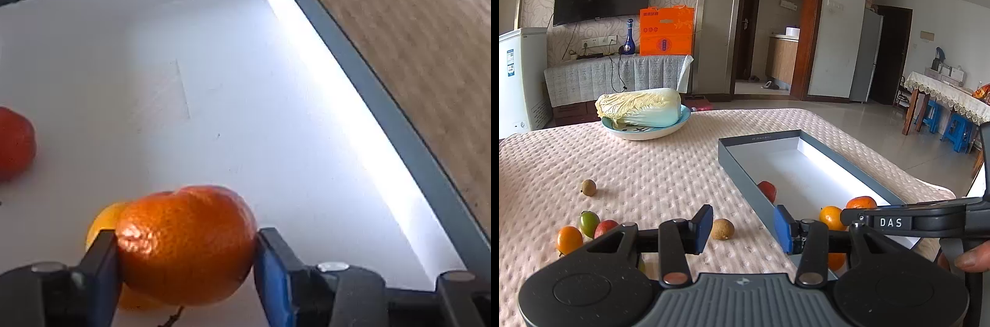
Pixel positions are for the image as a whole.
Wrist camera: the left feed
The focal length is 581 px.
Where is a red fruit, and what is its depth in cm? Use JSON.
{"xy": [2, 143], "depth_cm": 24.0}
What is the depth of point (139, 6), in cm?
34.7
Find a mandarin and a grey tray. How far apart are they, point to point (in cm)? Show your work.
Mandarin: pixel (185, 244), depth: about 12.7 cm
Grey tray: pixel (385, 115), depth: about 19.7 cm
Difference in the image plane: about 7.6 cm
Depth difference = 19.7 - 12.7 = 7.0 cm
Straight-line distance = sqrt(difference in the image plane^2 + depth difference^2) = sqrt(7.6^2 + 7.0^2) = 10.3 cm
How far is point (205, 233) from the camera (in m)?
0.128
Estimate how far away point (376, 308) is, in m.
0.080
